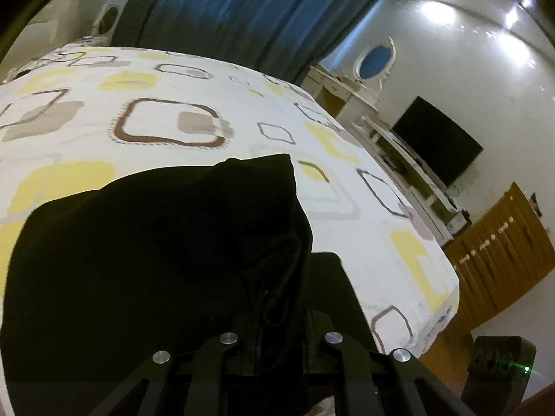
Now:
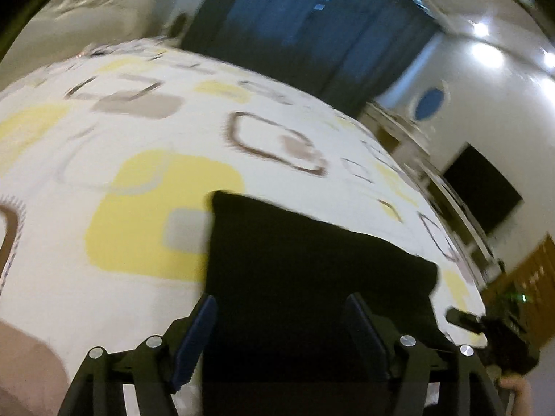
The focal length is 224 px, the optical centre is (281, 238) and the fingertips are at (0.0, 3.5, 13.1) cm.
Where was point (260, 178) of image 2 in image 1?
[137, 165]
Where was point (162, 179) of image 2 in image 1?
[41, 195]
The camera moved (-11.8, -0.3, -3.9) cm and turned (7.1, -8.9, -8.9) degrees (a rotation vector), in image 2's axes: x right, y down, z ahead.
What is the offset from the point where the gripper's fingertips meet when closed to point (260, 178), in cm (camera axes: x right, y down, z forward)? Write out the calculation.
Same point in image 1: (137, 165)
Lens distortion: too large to triangulate
Depth by eye ~ 34.6 cm
Right of the camera ~ -3.2 cm
Down from the camera ~ -9.7 cm
Offset = (right, down, depth) - fingertips = (-3.2, -9.7, 34.6) - (0.0, 3.5, 13.1) = (-3.2, -13.2, 21.5) cm
Between the fingers? no
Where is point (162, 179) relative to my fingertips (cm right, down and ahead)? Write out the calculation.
Same point in image 1: (41, 195)
Lens distortion: too large to triangulate
Depth by eye ~ 24.4 cm
Right of the camera ~ -14.9 cm
Down from the camera ~ -7.4 cm
Offset = (right, down, depth) - fingertips = (-14.9, -7.4, 24.4) - (0.0, 3.5, 13.1) = (-14.9, -10.9, 11.3) cm
Between the fingers? no
